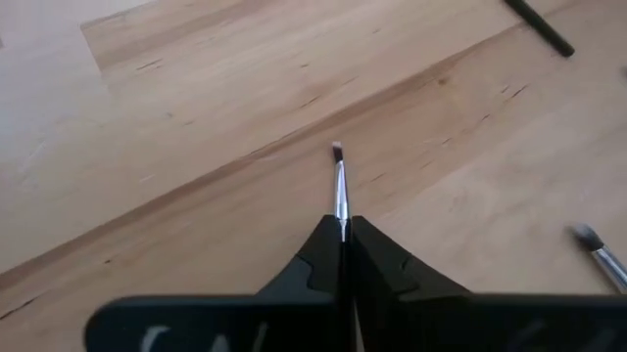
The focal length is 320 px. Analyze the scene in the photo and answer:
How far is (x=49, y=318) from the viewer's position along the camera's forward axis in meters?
0.09

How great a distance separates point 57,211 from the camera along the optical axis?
95 mm

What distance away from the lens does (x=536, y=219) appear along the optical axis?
111 mm

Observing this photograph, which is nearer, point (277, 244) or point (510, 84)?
point (277, 244)

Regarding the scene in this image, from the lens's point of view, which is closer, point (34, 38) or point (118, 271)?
point (118, 271)

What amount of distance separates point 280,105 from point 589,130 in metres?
0.12

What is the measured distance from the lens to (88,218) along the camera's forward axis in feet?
0.31

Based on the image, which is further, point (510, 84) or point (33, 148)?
point (510, 84)

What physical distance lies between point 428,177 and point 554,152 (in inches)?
2.16

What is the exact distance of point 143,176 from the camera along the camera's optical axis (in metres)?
0.10

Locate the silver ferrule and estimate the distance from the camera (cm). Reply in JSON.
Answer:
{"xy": [342, 199], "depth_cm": 10.6}

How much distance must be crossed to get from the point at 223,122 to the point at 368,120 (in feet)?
0.17

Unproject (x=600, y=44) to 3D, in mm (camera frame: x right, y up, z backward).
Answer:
(133, 63, -147)

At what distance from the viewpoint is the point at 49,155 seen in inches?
3.97

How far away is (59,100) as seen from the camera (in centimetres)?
10.8

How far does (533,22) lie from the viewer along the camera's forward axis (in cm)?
14.6

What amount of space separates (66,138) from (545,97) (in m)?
0.18

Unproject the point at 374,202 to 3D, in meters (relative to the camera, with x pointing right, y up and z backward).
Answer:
(0.020, -0.008, -0.107)
